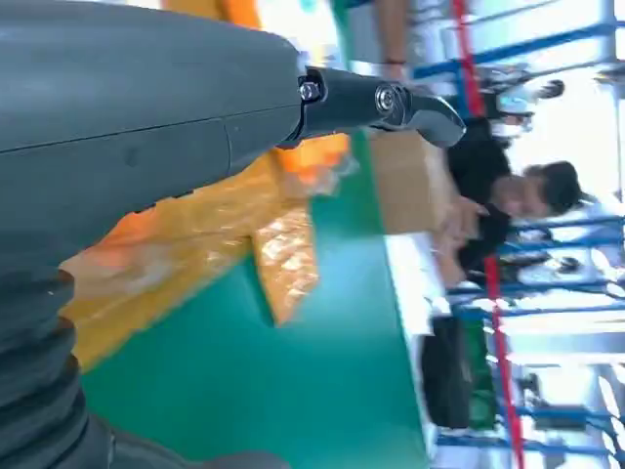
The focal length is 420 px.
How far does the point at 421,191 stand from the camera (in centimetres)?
83.4

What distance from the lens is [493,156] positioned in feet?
4.771

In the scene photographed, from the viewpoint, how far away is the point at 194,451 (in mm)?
364

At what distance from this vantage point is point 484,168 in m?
1.461

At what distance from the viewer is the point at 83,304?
0.300 m

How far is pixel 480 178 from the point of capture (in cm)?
146.4

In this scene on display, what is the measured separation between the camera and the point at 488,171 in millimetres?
1456

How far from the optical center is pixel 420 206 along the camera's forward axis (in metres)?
0.842
